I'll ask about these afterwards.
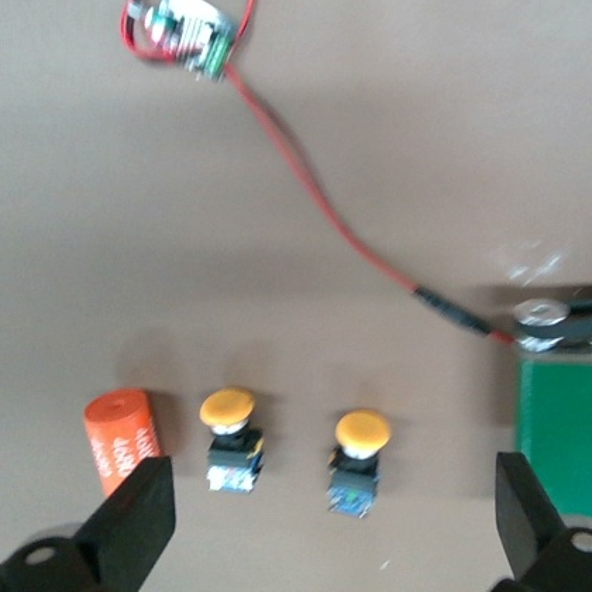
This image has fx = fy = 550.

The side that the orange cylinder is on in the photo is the left.
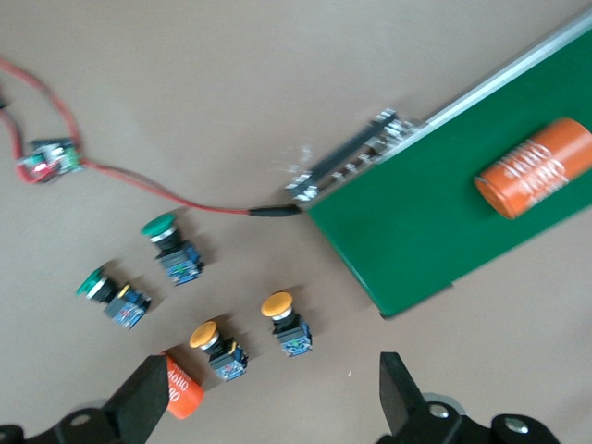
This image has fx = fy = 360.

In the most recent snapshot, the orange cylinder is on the right.
